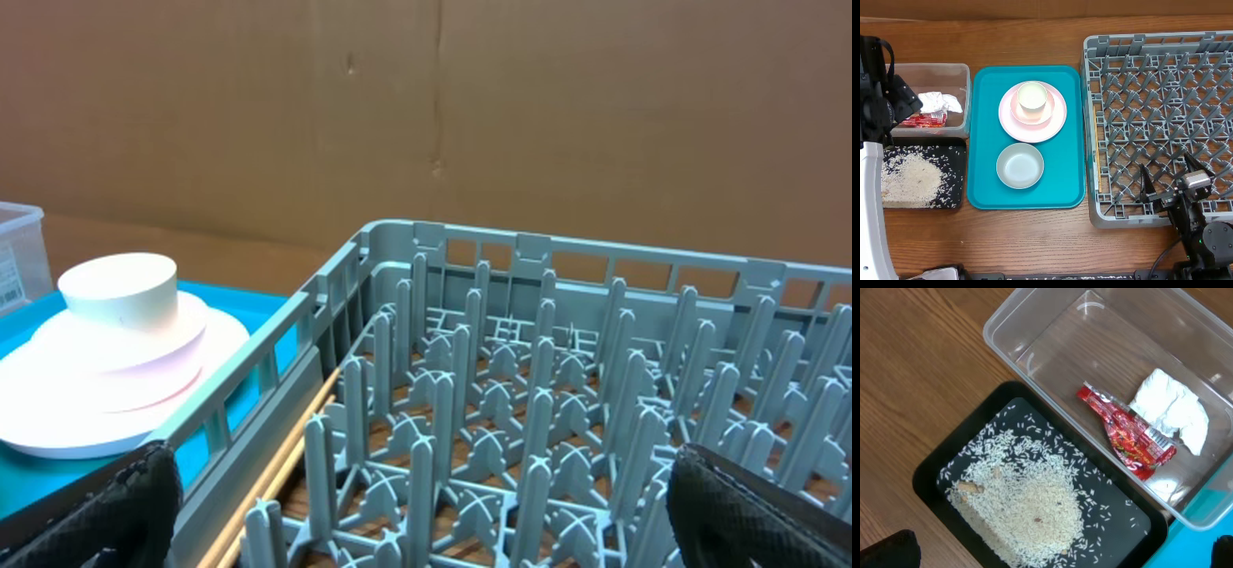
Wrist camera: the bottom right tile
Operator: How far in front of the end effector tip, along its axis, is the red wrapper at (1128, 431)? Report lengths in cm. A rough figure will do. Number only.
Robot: 26
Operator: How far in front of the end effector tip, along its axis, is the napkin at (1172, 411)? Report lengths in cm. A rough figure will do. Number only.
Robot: 28
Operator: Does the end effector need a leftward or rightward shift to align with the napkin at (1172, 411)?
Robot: right
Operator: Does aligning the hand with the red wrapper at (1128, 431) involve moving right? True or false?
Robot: True
